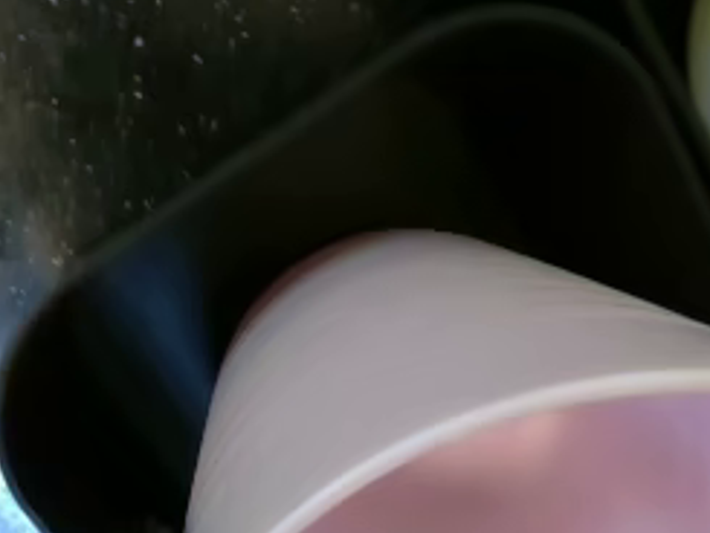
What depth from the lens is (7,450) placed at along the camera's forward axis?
0.147m

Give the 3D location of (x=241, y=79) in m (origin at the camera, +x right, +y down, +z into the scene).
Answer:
(-0.018, -0.030, 0.150)

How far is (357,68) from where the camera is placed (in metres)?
0.157

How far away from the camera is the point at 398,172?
6.37 inches

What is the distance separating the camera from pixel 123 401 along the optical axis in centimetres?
15.3

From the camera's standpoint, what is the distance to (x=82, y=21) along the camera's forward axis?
0.458 feet

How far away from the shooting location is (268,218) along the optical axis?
0.510ft

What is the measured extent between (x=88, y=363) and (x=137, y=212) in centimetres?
2.6

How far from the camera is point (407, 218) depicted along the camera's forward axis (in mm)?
164

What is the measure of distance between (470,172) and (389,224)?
16 millimetres

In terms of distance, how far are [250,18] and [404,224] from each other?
1.69 inches

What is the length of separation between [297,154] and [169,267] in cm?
2.8

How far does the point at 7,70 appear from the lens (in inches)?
5.36

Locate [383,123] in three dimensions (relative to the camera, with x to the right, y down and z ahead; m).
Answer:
(0.004, -0.023, 0.159)

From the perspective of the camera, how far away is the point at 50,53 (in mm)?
138

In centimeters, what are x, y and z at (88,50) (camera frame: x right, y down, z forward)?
(-4.1, -3.3, 14.1)
